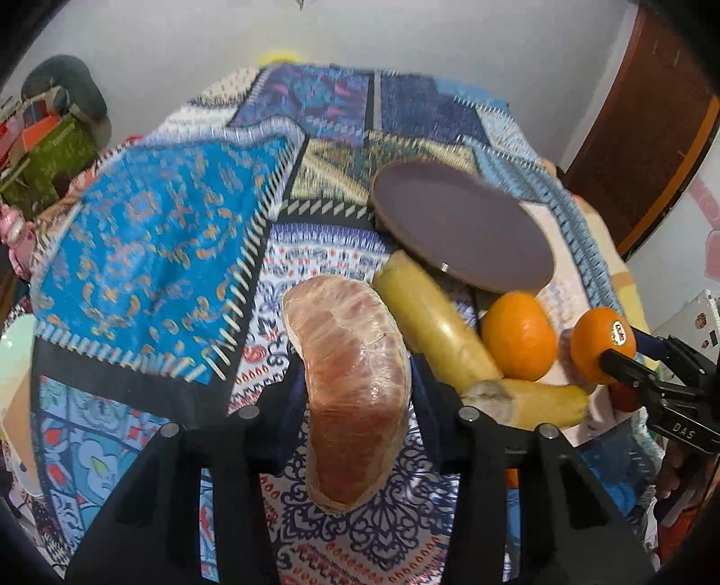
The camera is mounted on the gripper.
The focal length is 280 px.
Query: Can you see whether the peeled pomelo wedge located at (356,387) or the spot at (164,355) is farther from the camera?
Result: The spot at (164,355), I'd say.
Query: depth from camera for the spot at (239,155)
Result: 25 cm from the camera.
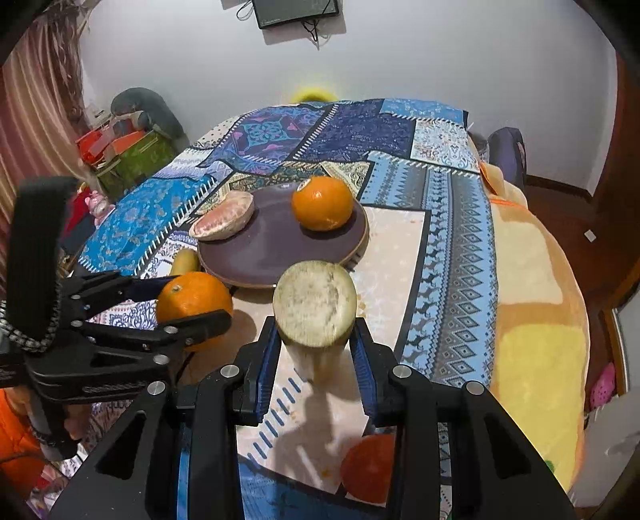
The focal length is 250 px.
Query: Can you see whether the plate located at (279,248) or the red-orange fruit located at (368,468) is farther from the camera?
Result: The plate, I'd say.
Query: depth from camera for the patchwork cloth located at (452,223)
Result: 25 cm from the camera.
